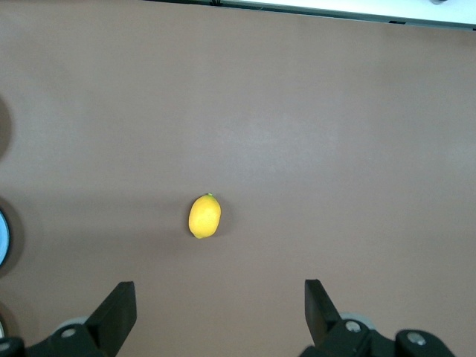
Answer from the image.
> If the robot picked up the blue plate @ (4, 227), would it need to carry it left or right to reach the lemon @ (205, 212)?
right
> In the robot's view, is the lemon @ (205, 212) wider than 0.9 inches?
yes
